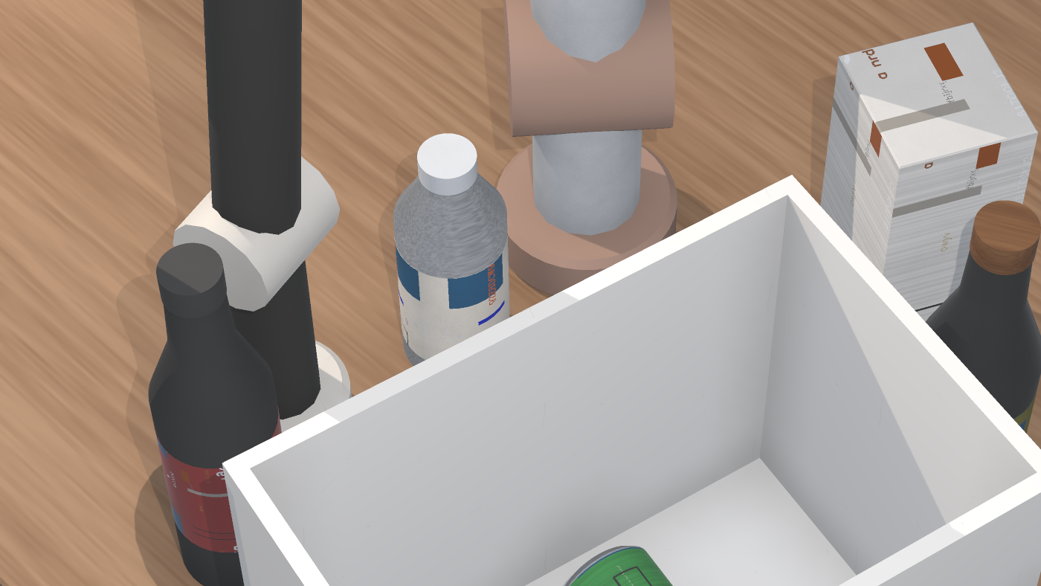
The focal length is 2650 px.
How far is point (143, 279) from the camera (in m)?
1.479
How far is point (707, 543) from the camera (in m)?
1.365
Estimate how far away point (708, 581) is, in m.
1.352
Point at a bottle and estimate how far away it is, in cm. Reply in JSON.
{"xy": [206, 407], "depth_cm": 123.4}
